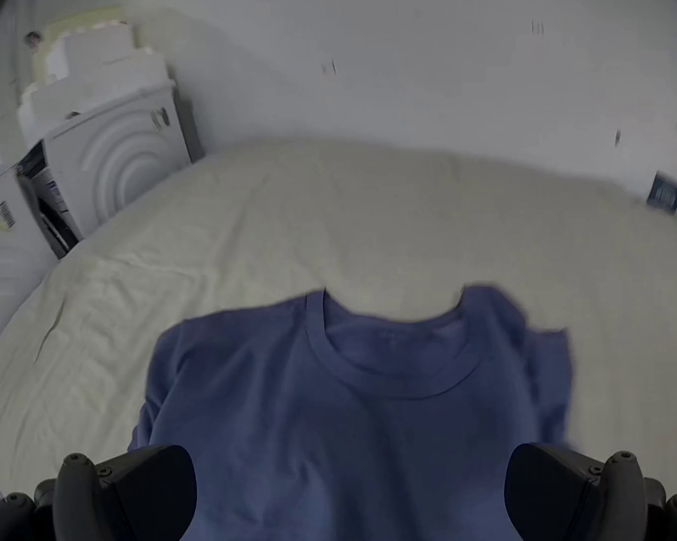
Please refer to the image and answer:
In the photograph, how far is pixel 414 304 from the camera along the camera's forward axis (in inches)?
11.51

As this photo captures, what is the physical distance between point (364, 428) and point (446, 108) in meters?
0.911

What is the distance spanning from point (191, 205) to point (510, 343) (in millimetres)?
621

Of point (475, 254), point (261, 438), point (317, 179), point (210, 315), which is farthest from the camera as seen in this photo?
point (317, 179)

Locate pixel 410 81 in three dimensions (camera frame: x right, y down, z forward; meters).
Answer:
(0.213, -0.598, 0.748)

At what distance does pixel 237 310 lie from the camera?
0.303 meters

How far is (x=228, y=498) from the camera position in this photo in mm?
149

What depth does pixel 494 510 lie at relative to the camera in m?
0.114

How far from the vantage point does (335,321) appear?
11.07 inches

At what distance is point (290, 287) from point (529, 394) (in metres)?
0.269

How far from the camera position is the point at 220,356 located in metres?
0.242

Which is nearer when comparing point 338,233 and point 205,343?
point 205,343

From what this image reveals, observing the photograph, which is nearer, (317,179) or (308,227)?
(308,227)

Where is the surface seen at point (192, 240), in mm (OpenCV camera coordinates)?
(-248, -56, 443)

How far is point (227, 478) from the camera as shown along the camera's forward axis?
16.3 cm

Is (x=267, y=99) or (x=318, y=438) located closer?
(x=318, y=438)

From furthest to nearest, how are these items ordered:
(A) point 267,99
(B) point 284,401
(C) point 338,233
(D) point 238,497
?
(A) point 267,99, (C) point 338,233, (B) point 284,401, (D) point 238,497

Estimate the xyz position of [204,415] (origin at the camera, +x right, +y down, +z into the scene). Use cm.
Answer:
(-11.3, 11.7, 19.7)

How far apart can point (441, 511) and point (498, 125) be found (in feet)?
3.175

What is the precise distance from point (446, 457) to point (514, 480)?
0.417ft

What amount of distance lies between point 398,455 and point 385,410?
1.54 inches

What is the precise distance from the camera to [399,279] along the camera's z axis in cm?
32.3

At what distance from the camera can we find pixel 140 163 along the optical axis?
2.613ft
